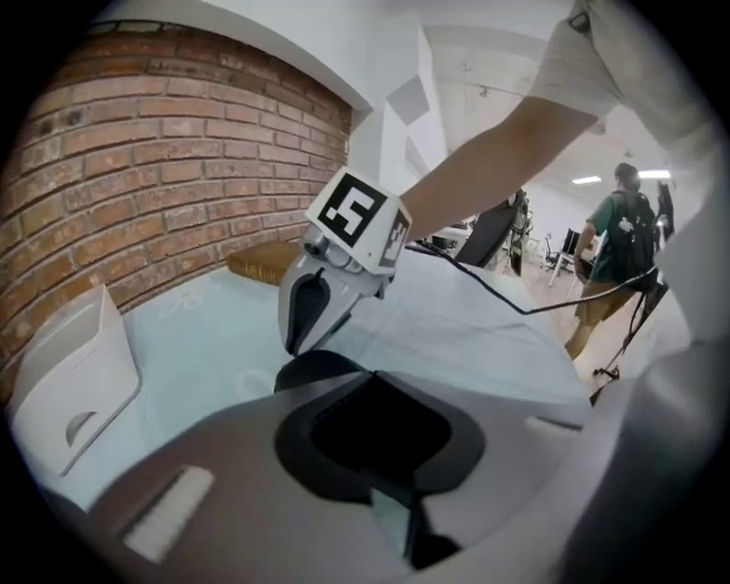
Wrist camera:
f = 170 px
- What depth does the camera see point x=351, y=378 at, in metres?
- ~0.097 m
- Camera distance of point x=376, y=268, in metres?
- ~0.140 m
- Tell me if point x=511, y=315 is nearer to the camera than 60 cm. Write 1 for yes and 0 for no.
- 1
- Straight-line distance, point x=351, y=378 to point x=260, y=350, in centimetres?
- ~15.6 cm
